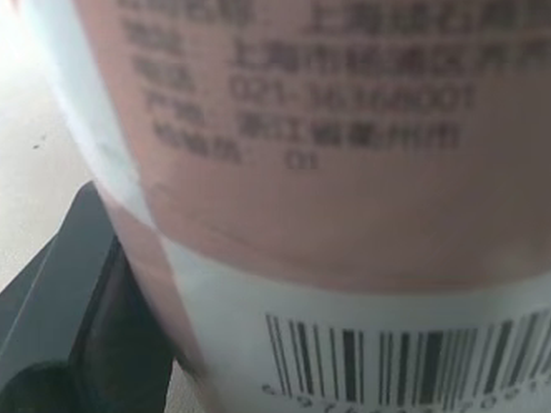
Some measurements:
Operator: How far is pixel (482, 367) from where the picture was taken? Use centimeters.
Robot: ~5.5 cm
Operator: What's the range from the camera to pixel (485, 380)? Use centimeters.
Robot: ~5.6 cm
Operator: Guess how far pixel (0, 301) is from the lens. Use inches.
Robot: ~2.5 in
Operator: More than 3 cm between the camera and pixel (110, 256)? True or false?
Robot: true
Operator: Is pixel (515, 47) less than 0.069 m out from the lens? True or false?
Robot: true
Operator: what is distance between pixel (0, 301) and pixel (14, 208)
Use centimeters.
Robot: ~6.6 cm
